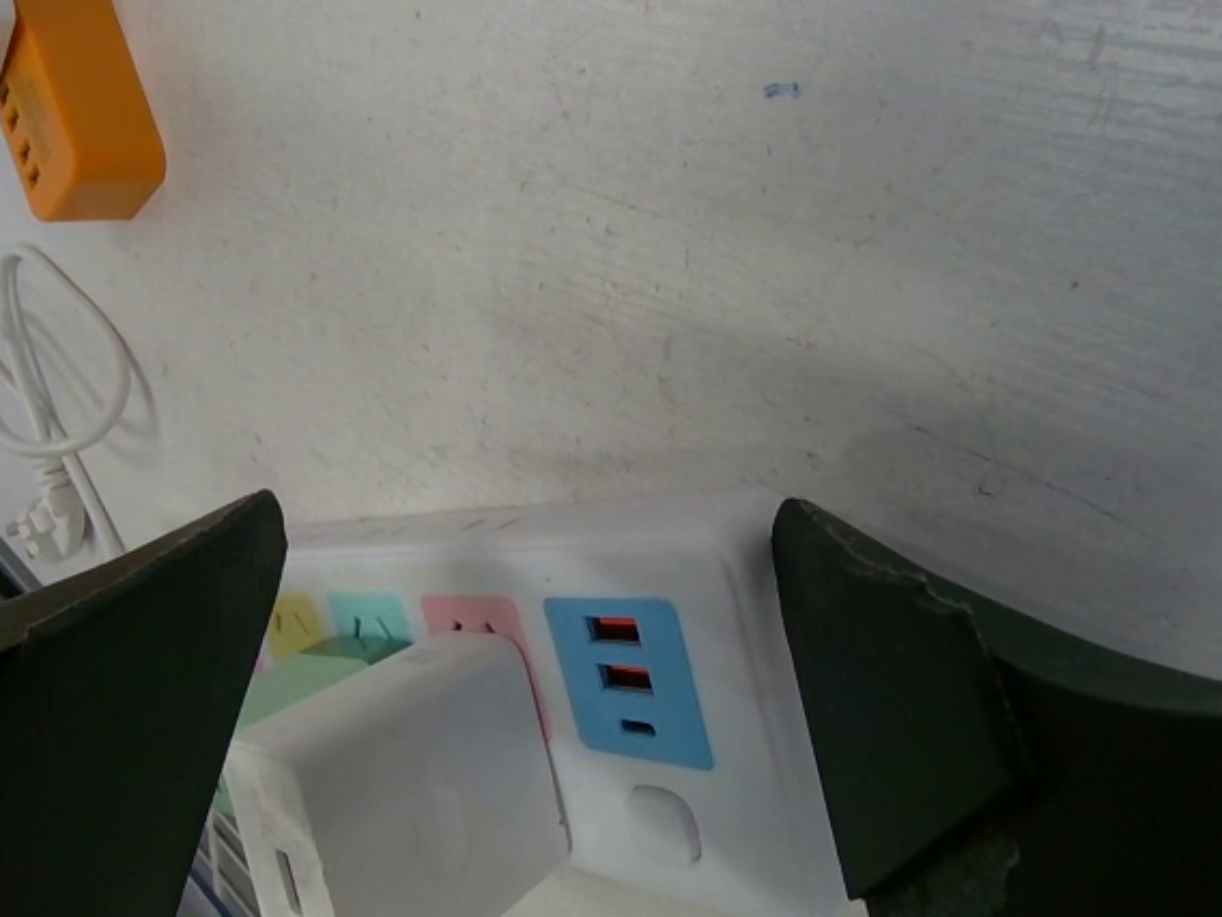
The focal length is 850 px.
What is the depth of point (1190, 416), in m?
0.121
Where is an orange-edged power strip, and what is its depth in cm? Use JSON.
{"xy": [76, 117], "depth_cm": 27.3}
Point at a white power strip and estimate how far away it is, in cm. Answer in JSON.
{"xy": [640, 608], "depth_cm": 15.6}
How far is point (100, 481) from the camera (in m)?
0.408
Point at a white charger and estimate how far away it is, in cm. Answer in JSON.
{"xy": [396, 797], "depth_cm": 15.3}
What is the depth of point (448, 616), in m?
0.195
